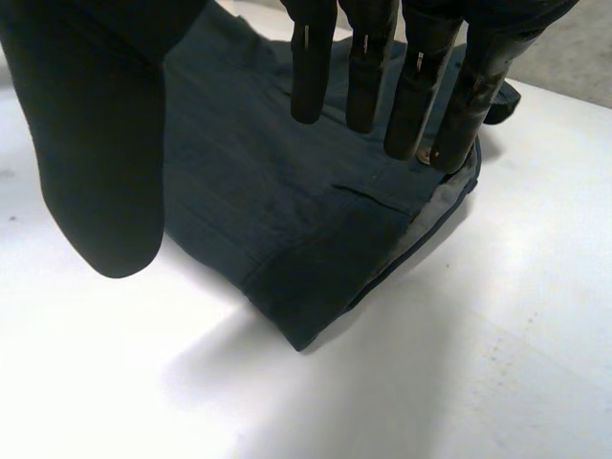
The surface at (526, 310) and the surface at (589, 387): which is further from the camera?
the surface at (526, 310)

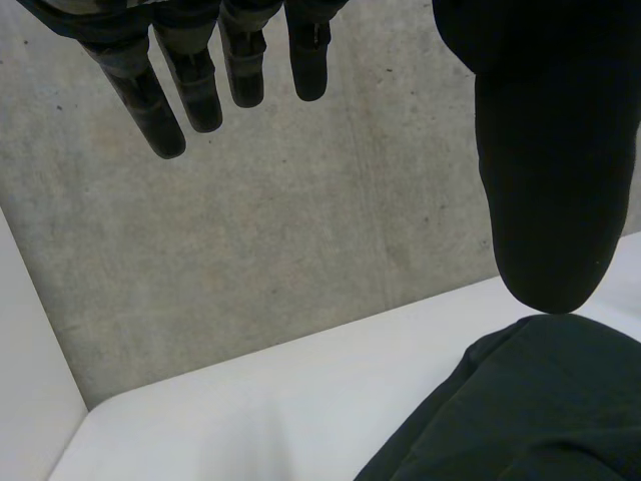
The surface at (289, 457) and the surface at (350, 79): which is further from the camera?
the surface at (350, 79)

